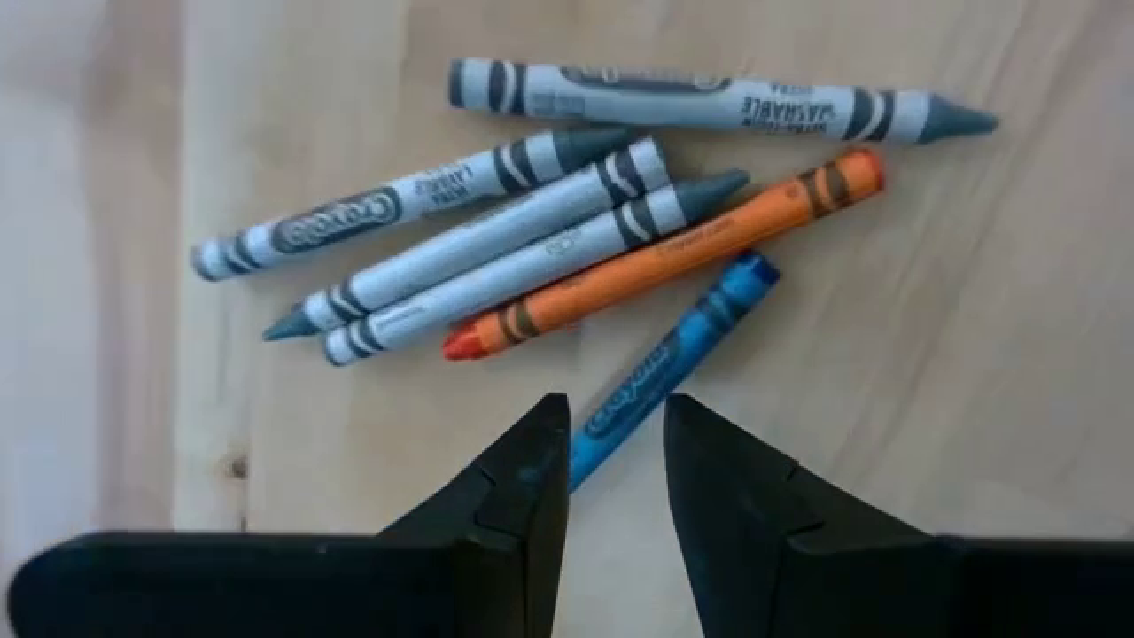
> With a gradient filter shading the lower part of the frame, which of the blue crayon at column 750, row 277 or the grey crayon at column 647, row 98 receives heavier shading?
the blue crayon
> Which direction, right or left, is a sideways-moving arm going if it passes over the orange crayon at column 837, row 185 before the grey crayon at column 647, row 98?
left
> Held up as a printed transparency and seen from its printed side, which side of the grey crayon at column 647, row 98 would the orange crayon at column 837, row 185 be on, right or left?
right
